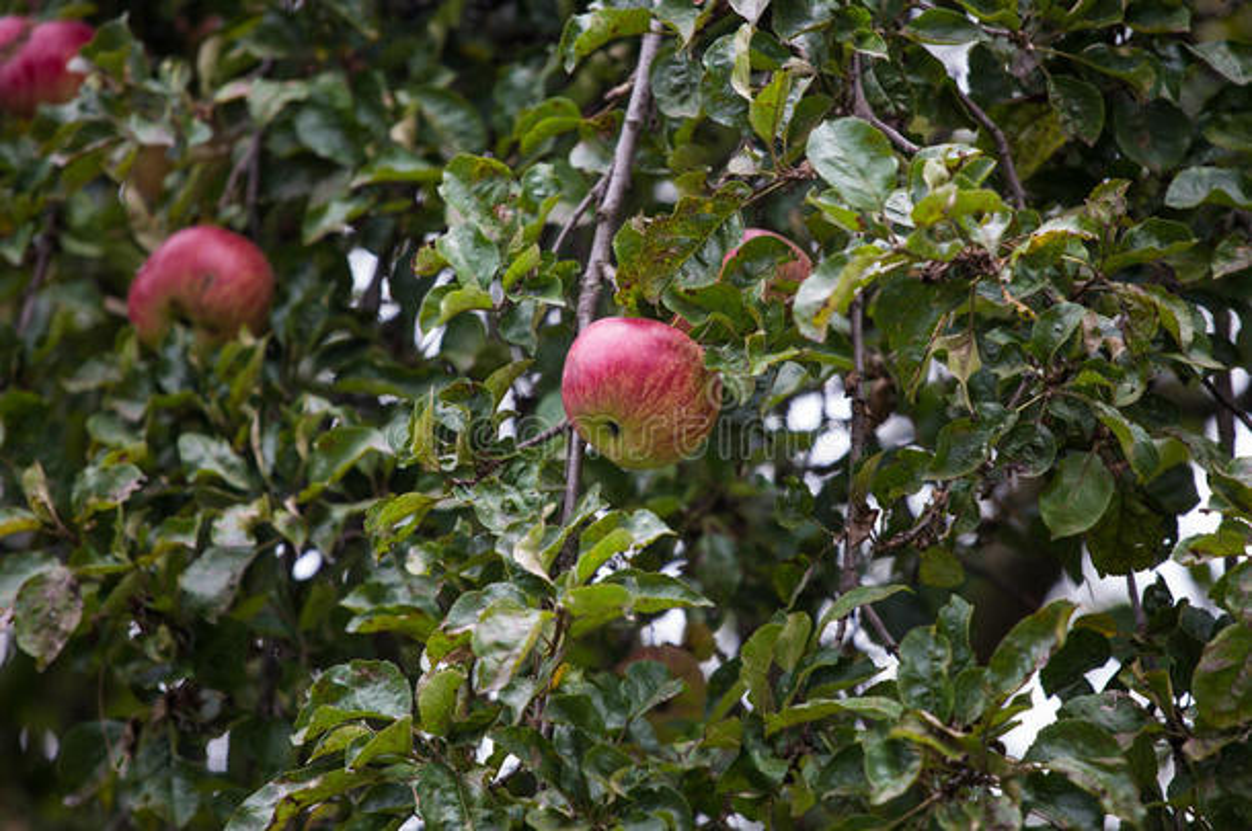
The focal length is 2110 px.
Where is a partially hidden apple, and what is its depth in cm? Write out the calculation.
Pixel: (639, 392)
Edges: (571, 347), (707, 436)
Span in the image = √((707 − 571)² + (436 − 347)²) = 163 px
True span ≈ 7.3 cm
Depth = focal length × true span / span in the image = 2110 × 7.3 / 163 = 94.5 cm
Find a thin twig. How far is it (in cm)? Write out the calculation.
Pixel: (604, 236)
Edges: (559, 565), (653, 23)
Span in the image = √((653 − 559)² + (565 − 23)²) = 550 px
True span ≈ 26.1 cm
Depth = focal length × true span / span in the image = 2110 × 26.1 / 550 = 100.1 cm
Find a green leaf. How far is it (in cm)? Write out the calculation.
Pixel: (834, 708)
Edges: (766, 719), (900, 704)
Span in the image = √((900 − 766)² + (719 − 704)²) = 135 px
True span ≈ 5.6 cm
Depth = focal length × true span / span in the image = 2110 × 5.6 / 135 = 87.5 cm
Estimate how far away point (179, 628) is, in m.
1.146
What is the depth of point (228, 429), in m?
1.198
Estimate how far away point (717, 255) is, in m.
0.951
